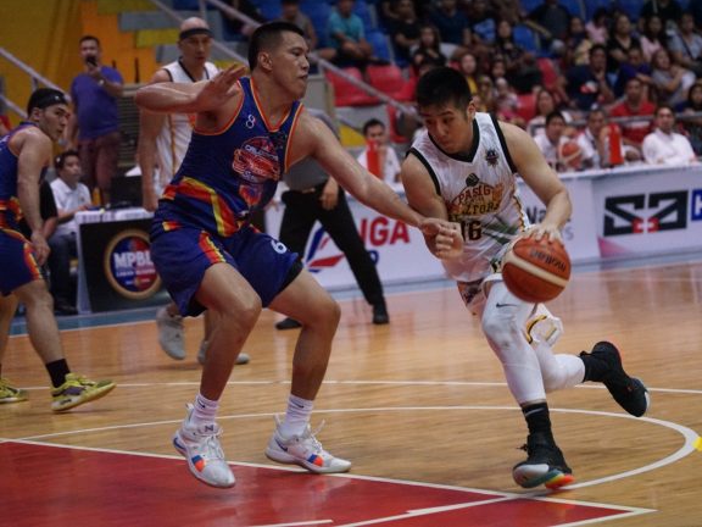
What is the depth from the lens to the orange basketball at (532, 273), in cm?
505.9
